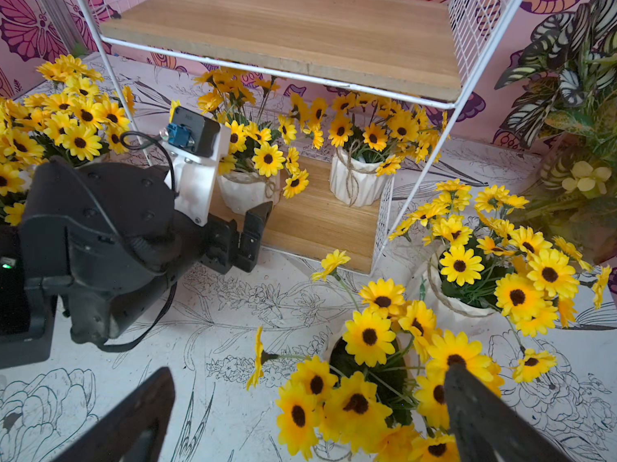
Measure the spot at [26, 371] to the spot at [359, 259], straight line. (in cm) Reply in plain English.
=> The real-world distance between the spot at [26, 371] and the spot at [359, 259] is approximately 41 centimeters.
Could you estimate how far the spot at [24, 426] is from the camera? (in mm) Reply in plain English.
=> The spot at [24, 426] is at a depth of 277 millimeters.
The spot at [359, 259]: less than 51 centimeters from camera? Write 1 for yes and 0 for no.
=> 1
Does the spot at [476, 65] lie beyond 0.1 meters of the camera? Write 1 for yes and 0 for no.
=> 1
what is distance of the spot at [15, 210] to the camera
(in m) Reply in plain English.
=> The estimated depth of the spot at [15, 210] from the camera is 0.29 meters.
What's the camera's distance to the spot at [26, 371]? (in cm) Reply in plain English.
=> The z-distance from the camera to the spot at [26, 371] is 30 centimeters.
